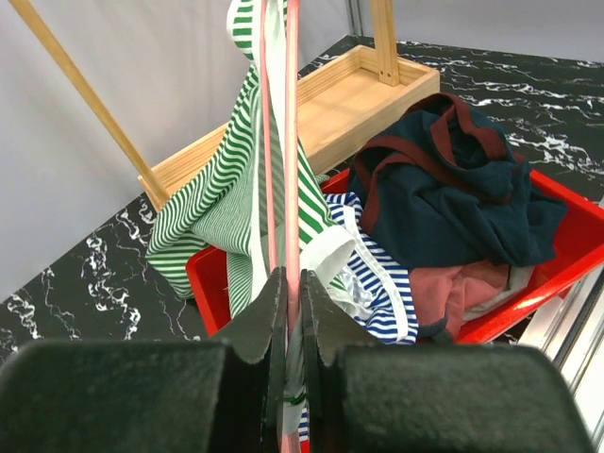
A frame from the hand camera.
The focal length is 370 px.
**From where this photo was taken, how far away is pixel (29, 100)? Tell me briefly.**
Roughly 573 mm from the viewpoint.

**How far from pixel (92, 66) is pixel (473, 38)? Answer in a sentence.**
It comes to 772 mm.

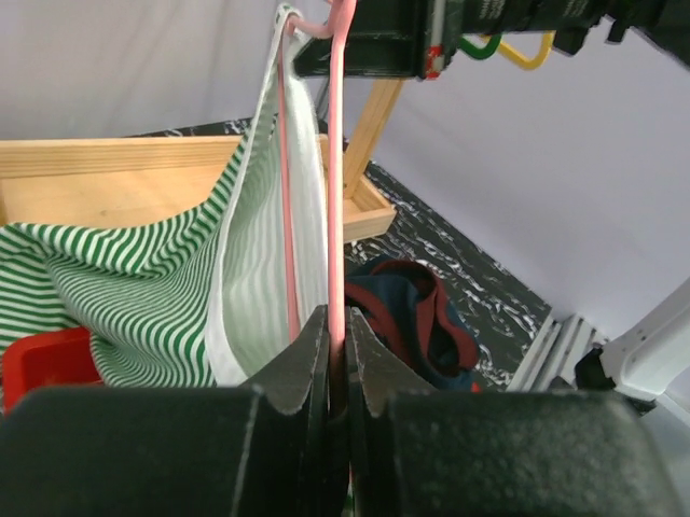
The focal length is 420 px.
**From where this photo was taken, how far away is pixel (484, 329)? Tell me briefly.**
Roughly 703 mm from the viewpoint.

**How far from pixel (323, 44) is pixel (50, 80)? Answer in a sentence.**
It comes to 472 mm.

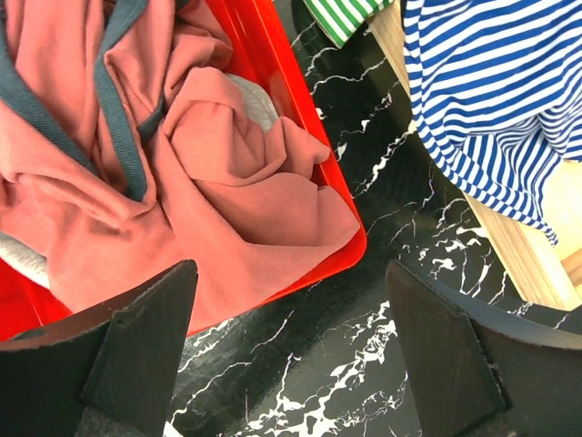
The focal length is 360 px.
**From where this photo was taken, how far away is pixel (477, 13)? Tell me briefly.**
Roughly 208 mm from the viewpoint.

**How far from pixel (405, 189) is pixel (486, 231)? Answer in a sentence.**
It comes to 90 mm.

